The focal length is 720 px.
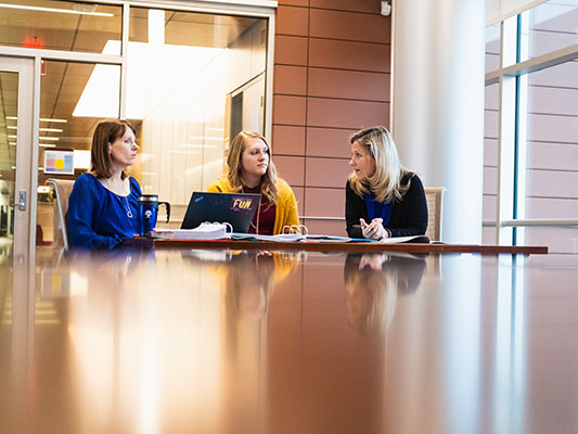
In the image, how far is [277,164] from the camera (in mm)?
6443

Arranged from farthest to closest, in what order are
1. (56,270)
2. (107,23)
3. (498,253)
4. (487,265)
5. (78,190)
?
(107,23) → (78,190) → (498,253) → (487,265) → (56,270)

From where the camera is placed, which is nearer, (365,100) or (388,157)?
(388,157)

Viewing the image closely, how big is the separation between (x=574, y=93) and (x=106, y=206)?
5.12 m

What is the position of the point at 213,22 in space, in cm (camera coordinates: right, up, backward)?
(-68, 174, -643)

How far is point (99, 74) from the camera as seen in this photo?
6162 mm

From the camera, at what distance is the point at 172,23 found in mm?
6322

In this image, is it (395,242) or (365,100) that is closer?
(395,242)

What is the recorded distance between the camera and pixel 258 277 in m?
0.63

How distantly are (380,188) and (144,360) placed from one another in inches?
125

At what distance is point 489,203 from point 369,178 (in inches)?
159

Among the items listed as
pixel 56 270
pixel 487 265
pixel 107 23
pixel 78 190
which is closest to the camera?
pixel 56 270

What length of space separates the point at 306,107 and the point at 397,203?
340 cm

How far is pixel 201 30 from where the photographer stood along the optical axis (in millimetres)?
6386

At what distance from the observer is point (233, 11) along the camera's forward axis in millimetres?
6456

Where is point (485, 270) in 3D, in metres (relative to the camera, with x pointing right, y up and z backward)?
(0.24, -0.06, -0.86)

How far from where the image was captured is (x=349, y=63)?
668cm

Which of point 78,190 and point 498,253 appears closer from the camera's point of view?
point 498,253

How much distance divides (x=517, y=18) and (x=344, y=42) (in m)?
1.69

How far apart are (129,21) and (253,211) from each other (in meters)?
4.43

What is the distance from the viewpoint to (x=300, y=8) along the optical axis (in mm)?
6577

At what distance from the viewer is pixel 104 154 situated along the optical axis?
3.12 m

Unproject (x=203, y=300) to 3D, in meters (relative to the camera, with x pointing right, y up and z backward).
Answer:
(-0.05, -0.05, -0.40)
